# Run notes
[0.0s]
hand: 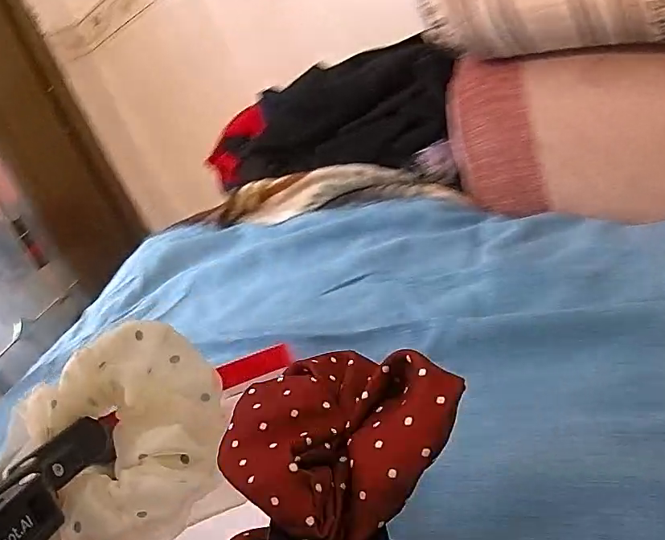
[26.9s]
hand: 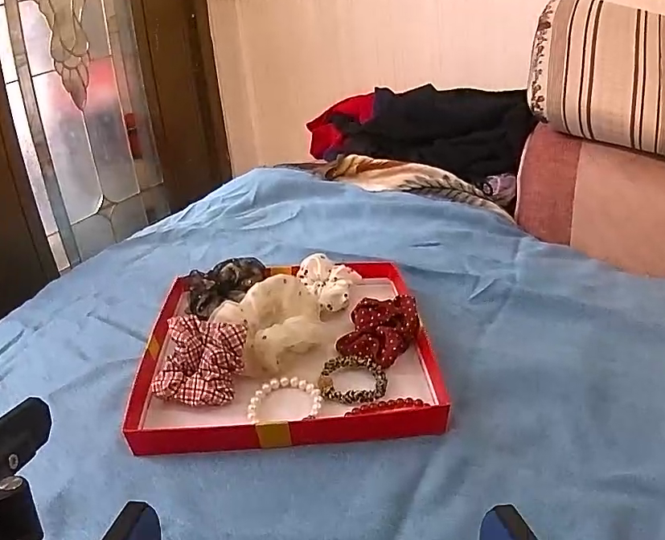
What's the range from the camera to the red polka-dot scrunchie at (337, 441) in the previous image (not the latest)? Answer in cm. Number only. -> 10.4
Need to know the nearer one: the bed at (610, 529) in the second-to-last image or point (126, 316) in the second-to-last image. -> bed at (610, 529) in the second-to-last image
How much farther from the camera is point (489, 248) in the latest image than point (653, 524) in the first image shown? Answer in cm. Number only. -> 50.9
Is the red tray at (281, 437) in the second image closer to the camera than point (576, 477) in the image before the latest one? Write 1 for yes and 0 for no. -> 0
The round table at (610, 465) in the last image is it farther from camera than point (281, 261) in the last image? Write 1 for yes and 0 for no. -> 0
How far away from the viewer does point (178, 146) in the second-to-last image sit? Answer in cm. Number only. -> 113.8
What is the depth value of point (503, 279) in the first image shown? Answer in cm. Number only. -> 40.4
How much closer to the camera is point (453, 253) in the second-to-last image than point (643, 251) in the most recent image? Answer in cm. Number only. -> 16.5
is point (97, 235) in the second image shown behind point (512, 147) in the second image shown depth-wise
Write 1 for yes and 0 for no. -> 1
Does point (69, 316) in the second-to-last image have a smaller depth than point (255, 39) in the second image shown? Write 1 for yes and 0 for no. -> 1
